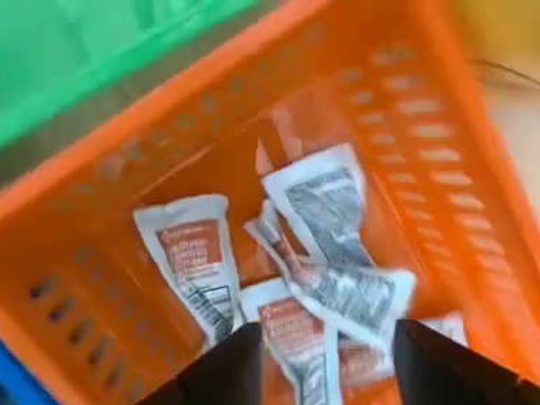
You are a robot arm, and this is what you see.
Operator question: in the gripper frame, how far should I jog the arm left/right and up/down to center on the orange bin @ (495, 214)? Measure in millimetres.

right 42, then up 26

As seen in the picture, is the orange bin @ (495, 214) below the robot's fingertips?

no

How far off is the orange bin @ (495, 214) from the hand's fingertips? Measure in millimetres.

51

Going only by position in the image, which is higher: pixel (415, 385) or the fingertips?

the fingertips

